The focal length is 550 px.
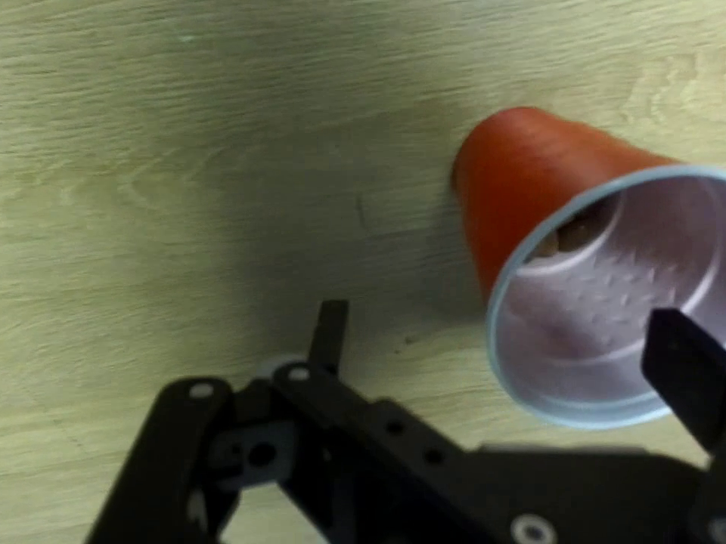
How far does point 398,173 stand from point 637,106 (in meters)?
0.118

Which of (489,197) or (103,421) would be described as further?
(103,421)

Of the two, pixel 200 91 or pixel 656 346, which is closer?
pixel 656 346

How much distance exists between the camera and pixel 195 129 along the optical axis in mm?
249

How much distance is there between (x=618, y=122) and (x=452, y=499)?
9.62 inches

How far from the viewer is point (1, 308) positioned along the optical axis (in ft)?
0.947

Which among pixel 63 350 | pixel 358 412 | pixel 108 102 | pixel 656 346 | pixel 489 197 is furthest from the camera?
pixel 63 350

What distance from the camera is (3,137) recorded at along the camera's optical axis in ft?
0.804

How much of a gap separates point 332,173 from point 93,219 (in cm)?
11.5

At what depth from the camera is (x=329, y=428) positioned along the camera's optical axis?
0.096 meters

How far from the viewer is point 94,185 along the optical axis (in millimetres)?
259

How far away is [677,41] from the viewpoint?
24.7 cm

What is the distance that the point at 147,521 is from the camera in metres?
0.079

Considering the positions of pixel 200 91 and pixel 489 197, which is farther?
pixel 200 91

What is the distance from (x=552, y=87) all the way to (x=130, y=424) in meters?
0.297

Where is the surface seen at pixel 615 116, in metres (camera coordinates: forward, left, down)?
(0.263, -0.121, -0.075)

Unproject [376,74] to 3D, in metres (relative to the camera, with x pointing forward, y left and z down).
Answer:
(0.243, -0.006, -0.087)

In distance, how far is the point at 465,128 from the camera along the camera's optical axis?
0.258 m

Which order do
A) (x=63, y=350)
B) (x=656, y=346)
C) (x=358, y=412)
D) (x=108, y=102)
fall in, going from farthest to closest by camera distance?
(x=63, y=350)
(x=108, y=102)
(x=656, y=346)
(x=358, y=412)

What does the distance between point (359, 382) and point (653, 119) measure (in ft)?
0.693

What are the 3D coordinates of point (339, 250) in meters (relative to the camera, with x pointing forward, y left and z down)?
(0.286, 0.012, -0.011)

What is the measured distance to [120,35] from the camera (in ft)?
0.748

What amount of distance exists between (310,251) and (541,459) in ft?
0.667
